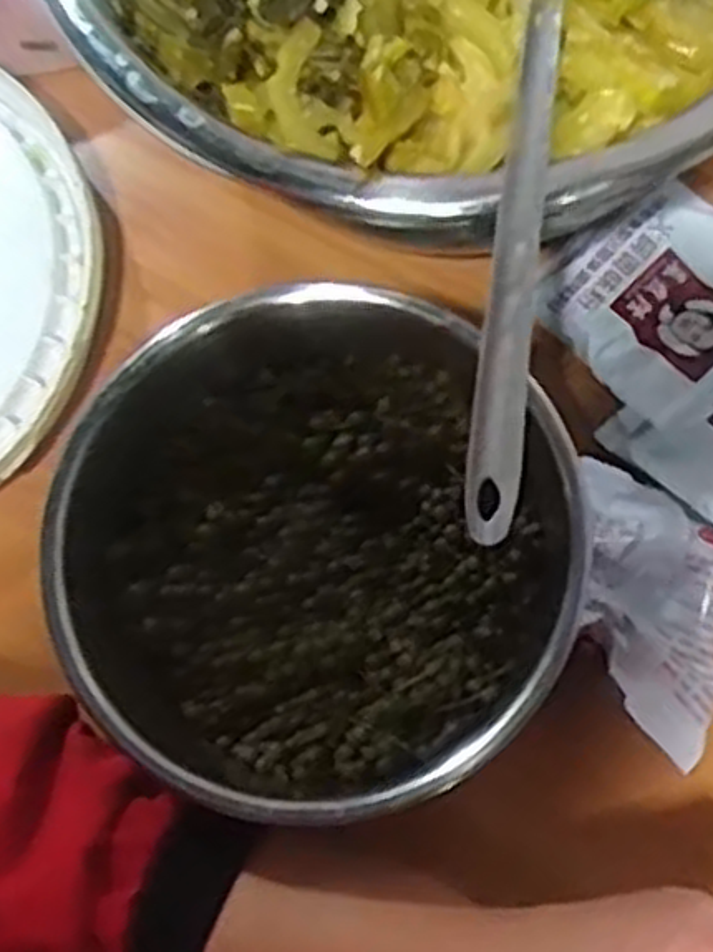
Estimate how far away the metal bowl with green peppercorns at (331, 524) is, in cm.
35.5
